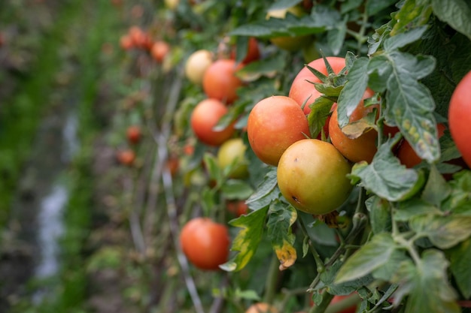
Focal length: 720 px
the green stem at (271, 280) width estimate (cm) ... 1.4
the serrated leaf at (413, 103) width estimate (cm) ... 3.7
the serrated leaf at (413, 103) actual length (cm) ... 8.3
